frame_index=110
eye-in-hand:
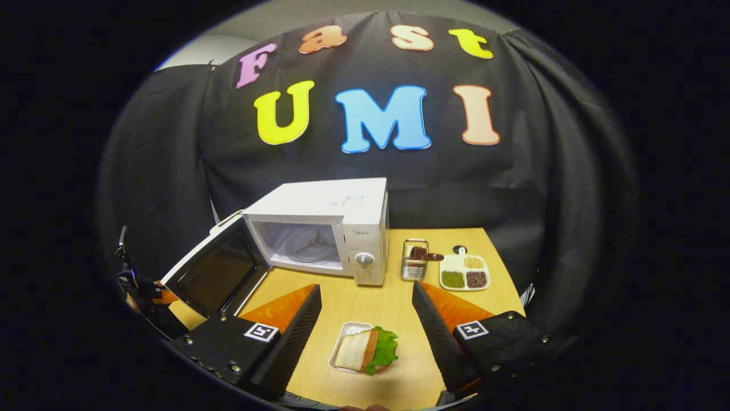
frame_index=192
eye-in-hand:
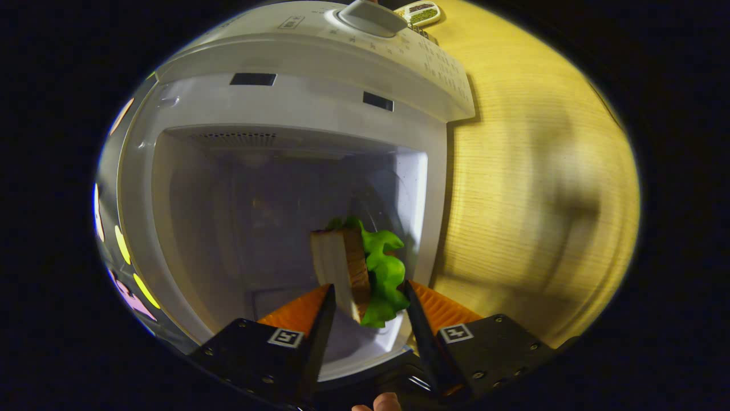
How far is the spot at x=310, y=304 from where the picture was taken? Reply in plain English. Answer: Estimated at 10.4 centimetres.
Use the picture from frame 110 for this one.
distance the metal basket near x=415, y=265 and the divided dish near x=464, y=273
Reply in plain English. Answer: Best guess: 17.1 centimetres.
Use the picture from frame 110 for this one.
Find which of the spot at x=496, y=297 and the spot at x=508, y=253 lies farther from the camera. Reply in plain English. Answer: The farther one is the spot at x=508, y=253.
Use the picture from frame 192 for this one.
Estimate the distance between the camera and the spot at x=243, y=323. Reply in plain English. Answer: Maybe 6.1 centimetres.
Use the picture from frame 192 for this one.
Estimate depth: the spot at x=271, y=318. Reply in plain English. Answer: It's roughly 8.0 centimetres from the lens.
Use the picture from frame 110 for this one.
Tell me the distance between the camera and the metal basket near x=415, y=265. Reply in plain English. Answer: Somewhere near 47.7 centimetres.
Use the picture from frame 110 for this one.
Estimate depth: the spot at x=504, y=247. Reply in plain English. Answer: About 65.4 centimetres.
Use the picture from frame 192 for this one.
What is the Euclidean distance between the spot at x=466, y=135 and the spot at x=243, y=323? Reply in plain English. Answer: About 24.1 centimetres.
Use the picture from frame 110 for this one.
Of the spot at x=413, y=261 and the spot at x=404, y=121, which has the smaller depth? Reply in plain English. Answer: Should be the spot at x=413, y=261.
